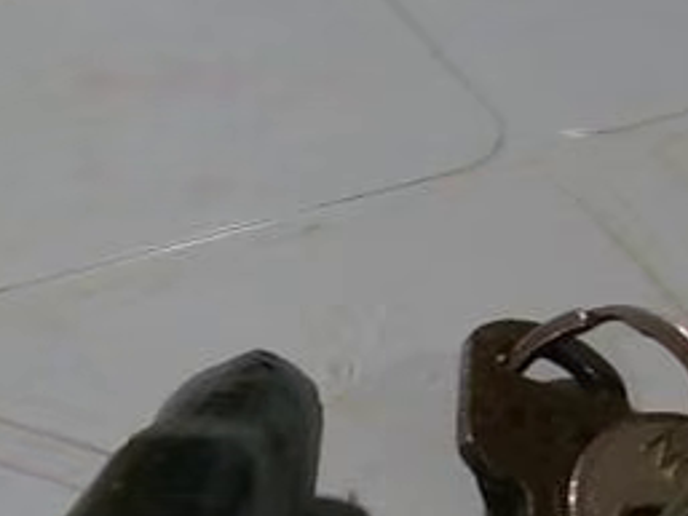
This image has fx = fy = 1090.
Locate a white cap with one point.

Not in this picture.

